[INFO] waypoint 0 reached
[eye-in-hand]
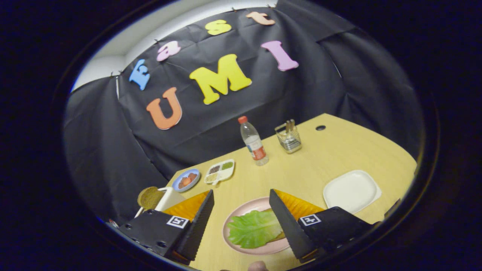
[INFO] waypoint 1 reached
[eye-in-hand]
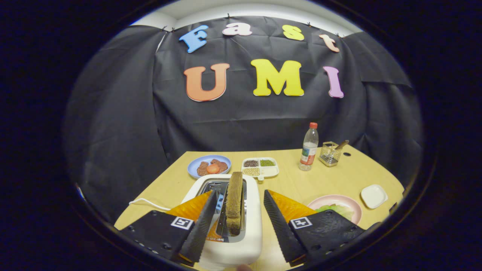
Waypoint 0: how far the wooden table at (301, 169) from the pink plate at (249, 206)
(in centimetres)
Close to 21.7cm.
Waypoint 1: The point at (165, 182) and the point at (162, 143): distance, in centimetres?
Close to 47.5cm.
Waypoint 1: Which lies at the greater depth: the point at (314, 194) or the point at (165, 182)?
The point at (165, 182), it's more distant.
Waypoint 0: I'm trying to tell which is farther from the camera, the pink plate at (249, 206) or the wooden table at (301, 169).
It's the wooden table.
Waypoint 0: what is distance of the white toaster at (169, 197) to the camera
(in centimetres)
I'd estimate 22.8cm.
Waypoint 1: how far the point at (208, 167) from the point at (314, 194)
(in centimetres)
I'd say 42.7cm.
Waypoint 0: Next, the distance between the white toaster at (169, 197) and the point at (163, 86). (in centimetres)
Best guess: 89.7cm.
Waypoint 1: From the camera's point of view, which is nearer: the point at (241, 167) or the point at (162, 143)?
The point at (241, 167), by the look of it.
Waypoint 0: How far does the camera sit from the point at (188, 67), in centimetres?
It's about 66.8cm away.
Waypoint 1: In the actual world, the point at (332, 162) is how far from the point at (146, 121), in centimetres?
Somewhere around 110.6cm.
